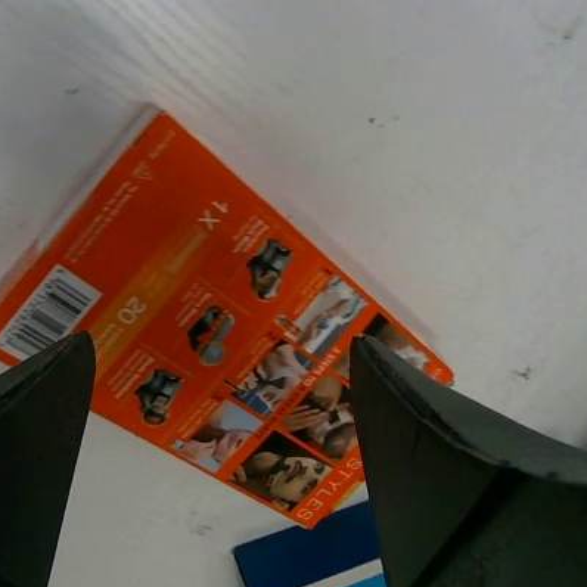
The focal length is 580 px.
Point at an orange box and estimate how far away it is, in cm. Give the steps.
Position in the image: (221, 322)
Opposite edges: (133, 431), (304, 238)
Size in pixels = √((304 − 133)² + (431 − 238)²) = 258 px
True size ≈ 9.6 cm
Depth = focal length × true size / size in pixels = 580 × 9.6 / 258 = 21.6 cm
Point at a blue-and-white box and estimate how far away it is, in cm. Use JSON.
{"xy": [303, 577], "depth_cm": 27.2}
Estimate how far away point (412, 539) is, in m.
0.097
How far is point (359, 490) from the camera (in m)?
0.300
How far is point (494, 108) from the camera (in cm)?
24.3
